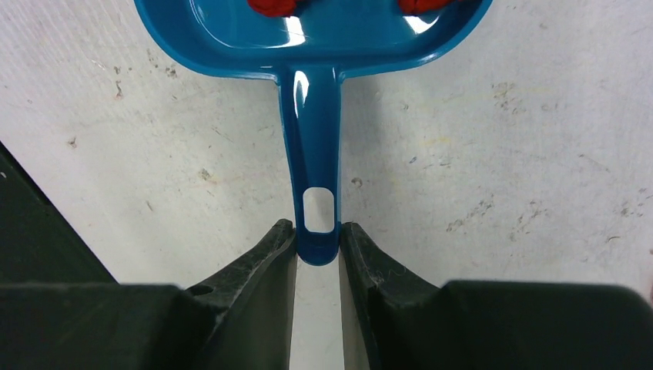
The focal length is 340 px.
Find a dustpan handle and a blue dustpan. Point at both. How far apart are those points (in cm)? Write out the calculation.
Dustpan handle: pixel (309, 85), depth: about 11.8 cm
Blue dustpan: pixel (347, 38), depth: about 12.8 cm
Offset across the image: about 2.5 cm
Depth offset = 12.8 - 11.8 = 1.0 cm
Distance = sqrt(offset across the image^2 + depth offset^2) = sqrt(2.5^2 + 1.0^2) = 2.7 cm
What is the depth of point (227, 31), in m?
0.127
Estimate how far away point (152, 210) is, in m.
0.195
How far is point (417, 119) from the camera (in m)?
0.161
